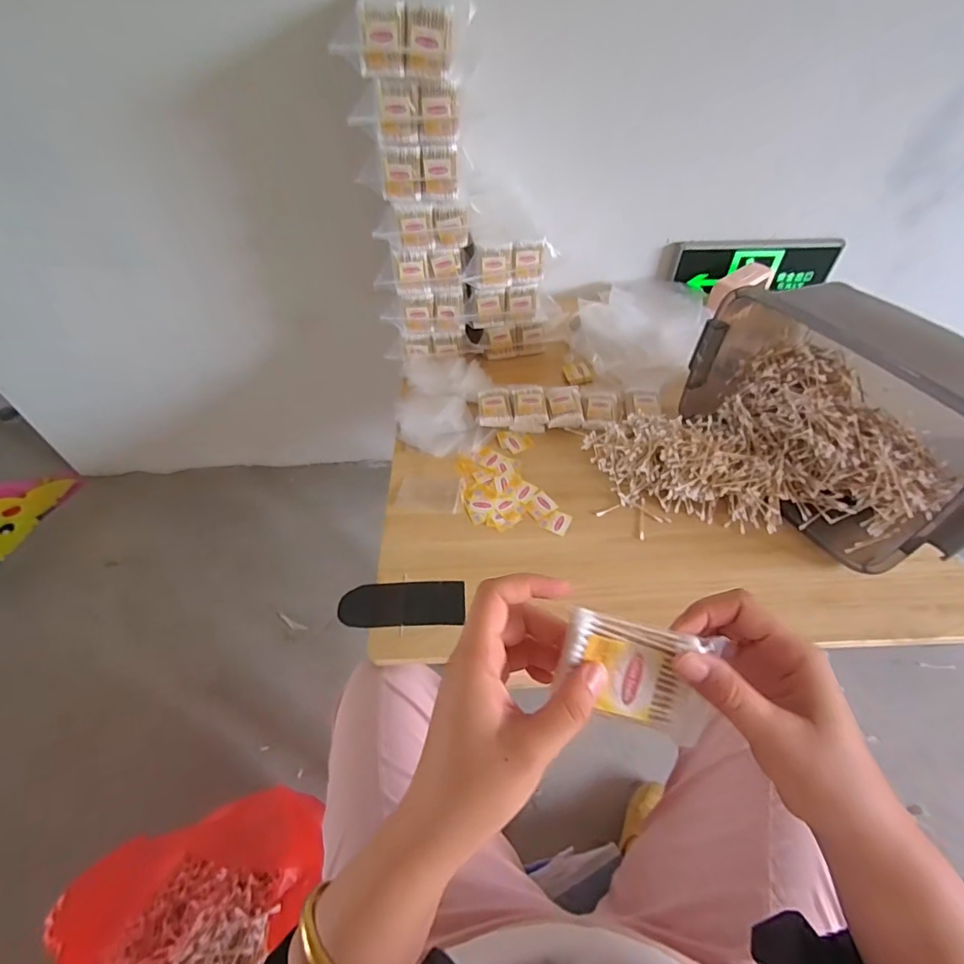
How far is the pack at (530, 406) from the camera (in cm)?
86.0
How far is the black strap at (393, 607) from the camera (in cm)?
66.6
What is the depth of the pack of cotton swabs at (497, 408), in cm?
86.3
